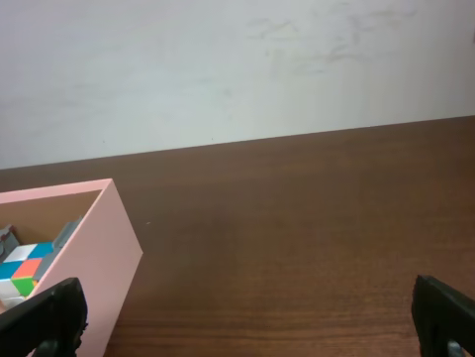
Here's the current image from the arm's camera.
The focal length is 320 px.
The horizontal offset in the image from the tool tip to the box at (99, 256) is 126mm to the left.
For the fingertips to be even with the box, the arm must advance 156mm.
